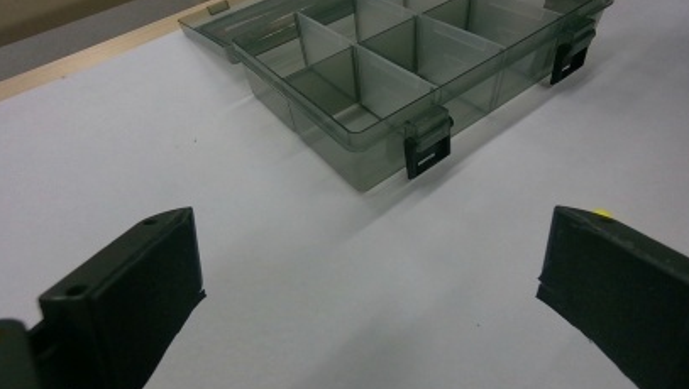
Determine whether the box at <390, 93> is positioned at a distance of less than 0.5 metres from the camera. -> yes
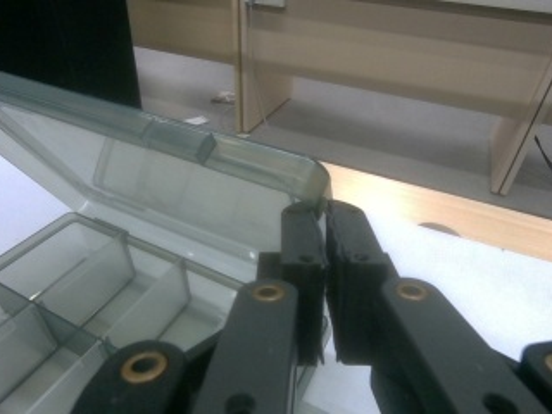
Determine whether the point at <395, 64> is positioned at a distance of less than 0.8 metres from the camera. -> no
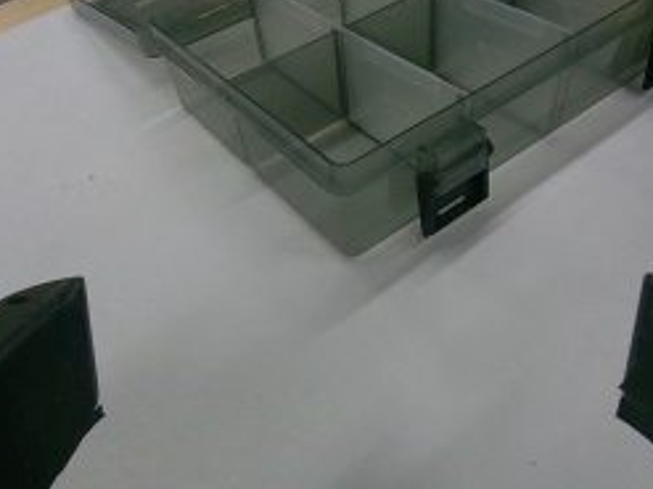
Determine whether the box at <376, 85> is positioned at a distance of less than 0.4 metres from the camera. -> yes
